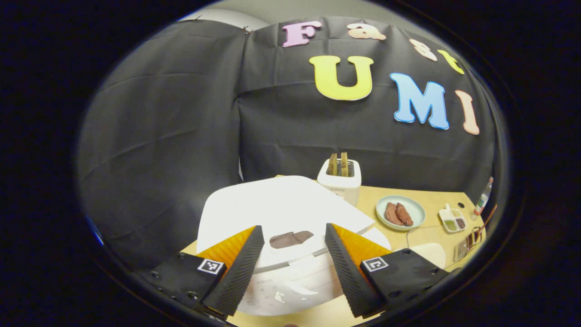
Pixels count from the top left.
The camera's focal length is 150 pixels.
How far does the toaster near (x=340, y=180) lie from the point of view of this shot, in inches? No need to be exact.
~17 inches.
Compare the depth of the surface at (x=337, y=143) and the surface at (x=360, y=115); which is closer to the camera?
The surface at (x=360, y=115).
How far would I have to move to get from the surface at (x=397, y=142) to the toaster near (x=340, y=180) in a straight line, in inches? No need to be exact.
~18 inches.
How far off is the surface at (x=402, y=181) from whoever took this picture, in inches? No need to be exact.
~25 inches.
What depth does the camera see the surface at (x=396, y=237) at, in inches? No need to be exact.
~12 inches.
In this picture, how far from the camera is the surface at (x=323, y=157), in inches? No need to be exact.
~31 inches.
